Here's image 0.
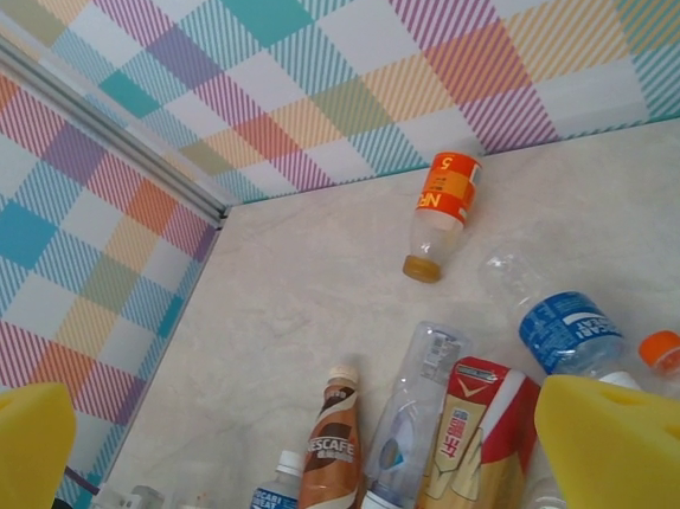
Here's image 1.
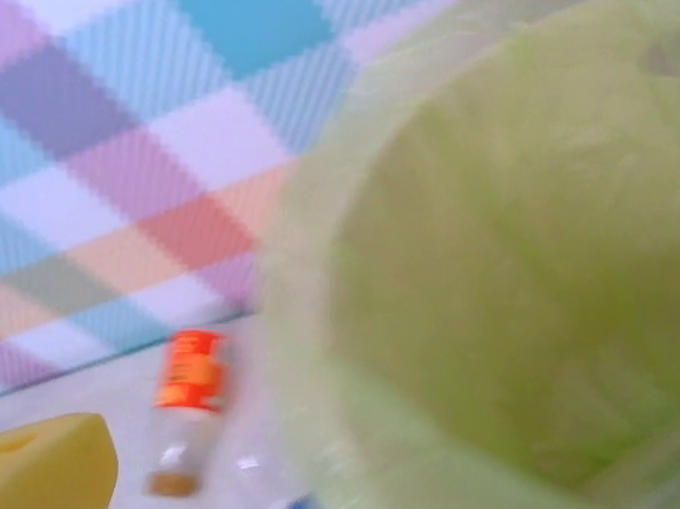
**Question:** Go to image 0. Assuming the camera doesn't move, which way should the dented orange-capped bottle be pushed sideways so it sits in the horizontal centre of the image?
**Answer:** left

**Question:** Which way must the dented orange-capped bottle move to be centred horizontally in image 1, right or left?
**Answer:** right

